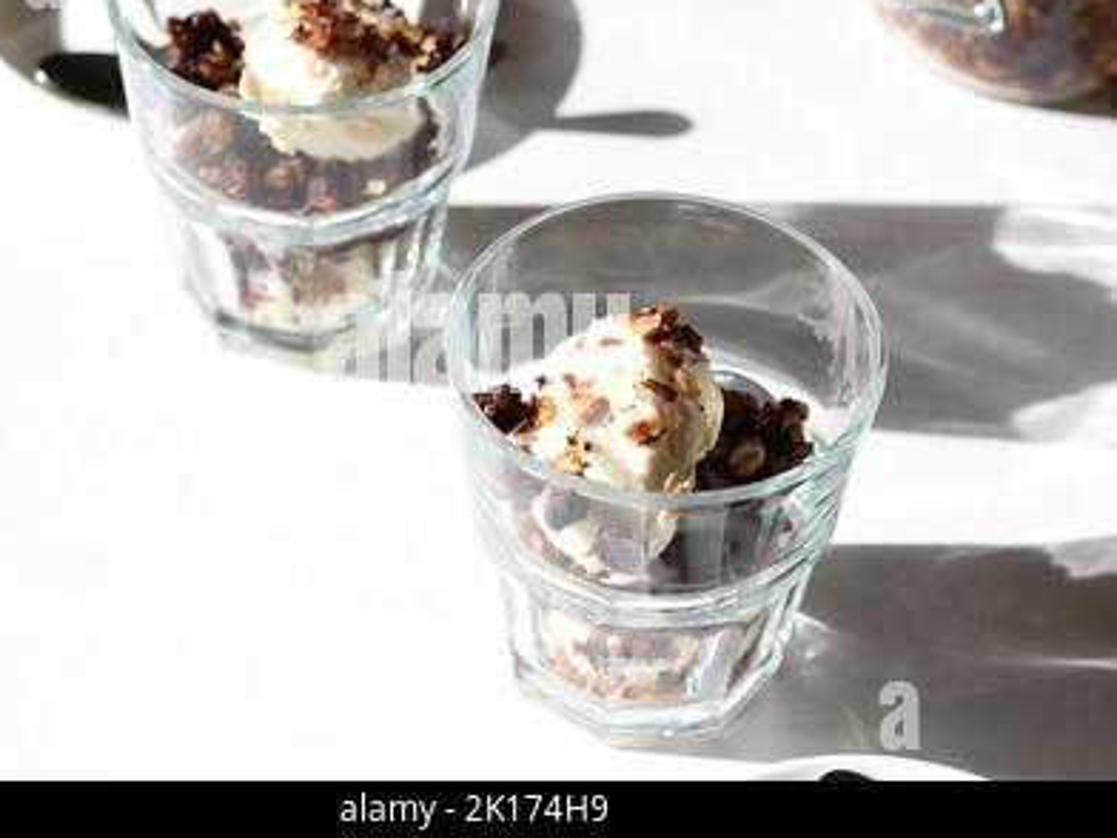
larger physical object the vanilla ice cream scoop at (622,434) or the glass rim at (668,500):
The glass rim.
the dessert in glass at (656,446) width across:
3 inches.
